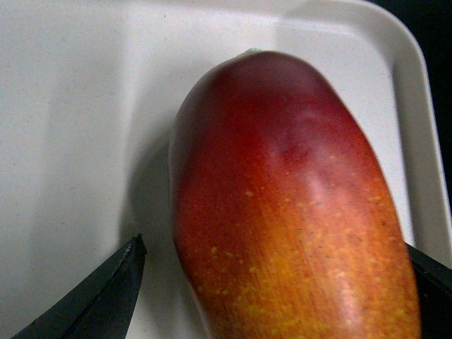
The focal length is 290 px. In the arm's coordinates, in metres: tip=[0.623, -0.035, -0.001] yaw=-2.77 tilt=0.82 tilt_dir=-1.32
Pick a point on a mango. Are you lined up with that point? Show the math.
Mango: at (289, 205)
Where the gripper would land if lowered straight down: (257, 239)
Offset right in the picture ≈ -0.001 m
Offset up in the picture ≈ 0.005 m
Picture right, in the arm's axes = (cos(yaw), sin(yaw)) = (cos(-2.77), sin(-2.77)) = (-0.932, -0.363)
Picture up, in the arm's axes = (-sin(yaw), cos(yaw)) = (0.363, -0.932)
Move = offset right * picture right + offset up * picture up = -0.001 * (-0.932, -0.363) + 0.005 * (0.363, -0.932) = (0.003, -0.004) m
Goal = tip + move = (0.623, -0.035) + (0.003, -0.004) = (0.626, -0.039) m
Length of the move = sqrt(0.003^2 + (-0.004)^2) = 0.005 m
Lined up (within 0.02 m)? 0.005 < 0.02, so yes
